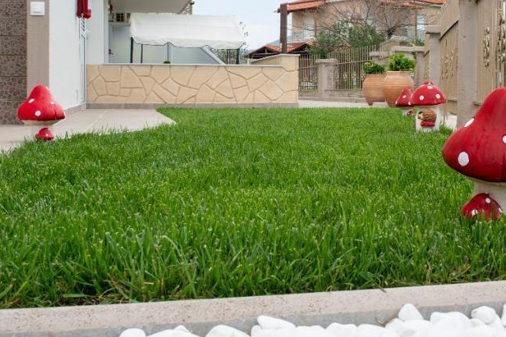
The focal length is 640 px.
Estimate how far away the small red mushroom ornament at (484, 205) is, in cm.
233.0
